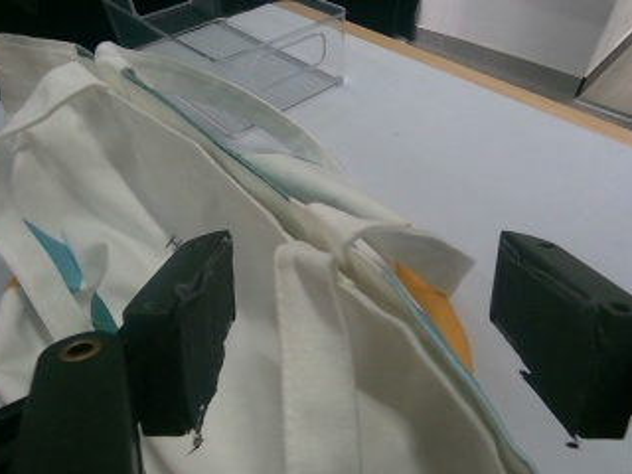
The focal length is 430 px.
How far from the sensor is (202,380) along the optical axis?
0.249ft

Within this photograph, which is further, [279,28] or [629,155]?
[279,28]

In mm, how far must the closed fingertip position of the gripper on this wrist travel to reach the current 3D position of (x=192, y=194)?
151

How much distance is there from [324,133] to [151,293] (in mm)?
361

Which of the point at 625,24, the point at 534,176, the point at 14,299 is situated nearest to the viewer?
the point at 14,299

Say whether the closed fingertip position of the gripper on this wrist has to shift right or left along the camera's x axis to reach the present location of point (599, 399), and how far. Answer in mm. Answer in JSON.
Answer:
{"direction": "right", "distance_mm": 34}

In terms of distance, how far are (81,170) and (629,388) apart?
0.291 metres

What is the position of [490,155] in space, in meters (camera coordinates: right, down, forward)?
(0.157, -0.074, 0.381)

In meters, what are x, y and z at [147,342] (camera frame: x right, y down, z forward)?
(-0.026, 0.016, 0.067)

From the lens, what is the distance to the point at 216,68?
36.5 cm

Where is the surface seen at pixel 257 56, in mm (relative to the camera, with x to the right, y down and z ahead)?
(-51, -158, 375)

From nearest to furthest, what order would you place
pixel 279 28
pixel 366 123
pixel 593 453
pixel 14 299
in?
pixel 593 453, pixel 14 299, pixel 366 123, pixel 279 28

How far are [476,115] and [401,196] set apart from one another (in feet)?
0.472

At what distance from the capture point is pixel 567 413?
73mm

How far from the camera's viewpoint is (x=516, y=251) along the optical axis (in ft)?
0.294

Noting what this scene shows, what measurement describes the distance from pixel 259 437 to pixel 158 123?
17.3 centimetres

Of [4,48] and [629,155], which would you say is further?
[629,155]

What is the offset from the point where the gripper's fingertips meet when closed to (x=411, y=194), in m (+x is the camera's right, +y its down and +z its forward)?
(0.067, -0.041, 0.240)

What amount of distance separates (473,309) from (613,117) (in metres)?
1.582

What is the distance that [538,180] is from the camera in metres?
0.356

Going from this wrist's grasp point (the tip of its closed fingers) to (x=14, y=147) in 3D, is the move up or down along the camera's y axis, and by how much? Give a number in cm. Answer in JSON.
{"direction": "up", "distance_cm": 6.2}

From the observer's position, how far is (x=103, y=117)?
0.263 meters

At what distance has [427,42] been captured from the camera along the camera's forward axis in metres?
1.879

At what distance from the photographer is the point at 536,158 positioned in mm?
374

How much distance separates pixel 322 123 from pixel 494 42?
157.4cm

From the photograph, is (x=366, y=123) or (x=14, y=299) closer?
(x=14, y=299)

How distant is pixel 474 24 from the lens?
1688 mm
